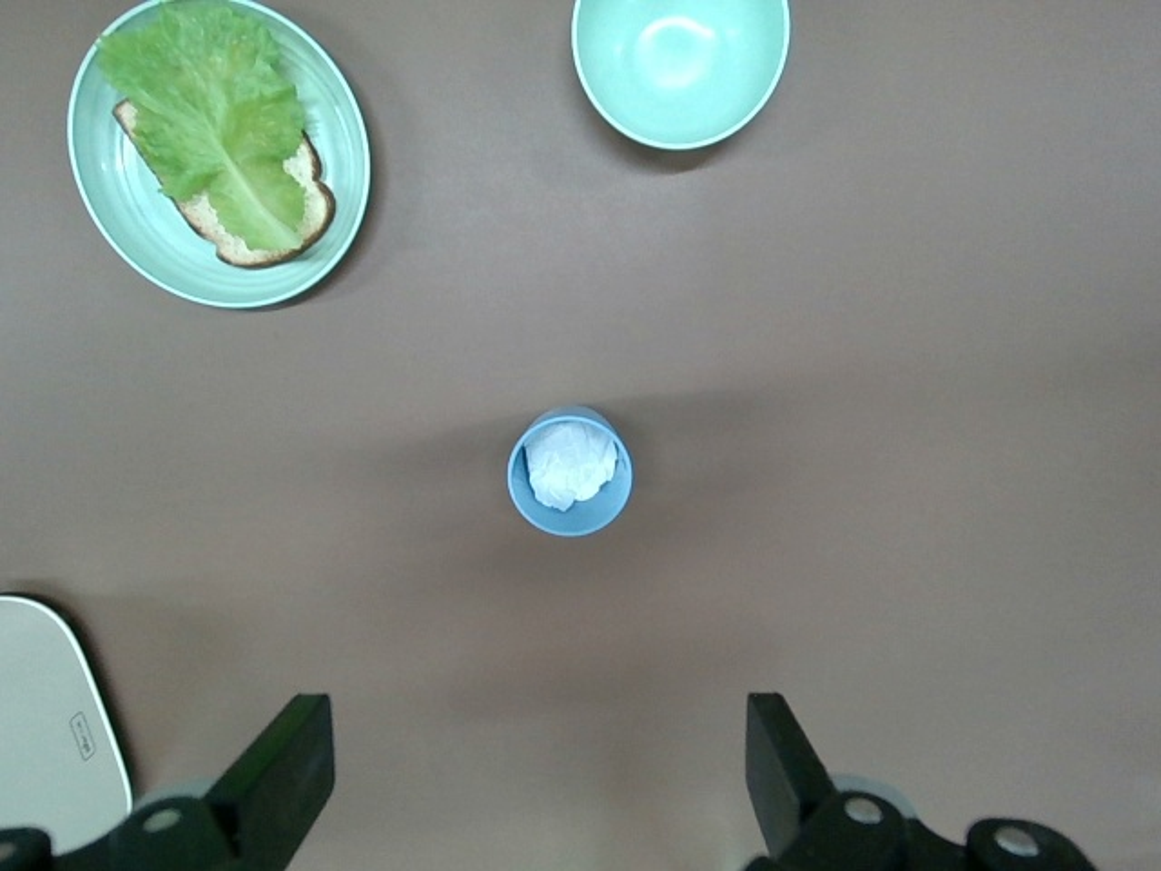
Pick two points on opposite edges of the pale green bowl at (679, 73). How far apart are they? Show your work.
True span ≈ 12.6 cm
Opposite edges: (579, 75), (779, 75)
Span in the image = 779 - 579 = 200 px
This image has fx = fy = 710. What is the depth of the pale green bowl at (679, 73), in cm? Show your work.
Distance = focal length × true span / span in the image = 710 × 12.6 / 200 = 44.7 cm
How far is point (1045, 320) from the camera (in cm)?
52.8
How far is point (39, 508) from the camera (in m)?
0.549
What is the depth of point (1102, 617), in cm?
58.7
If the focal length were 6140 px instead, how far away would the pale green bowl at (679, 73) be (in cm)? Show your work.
Distance = focal length × true span / span in the image = 6140 × 12.6 / 200 = 386.8 cm
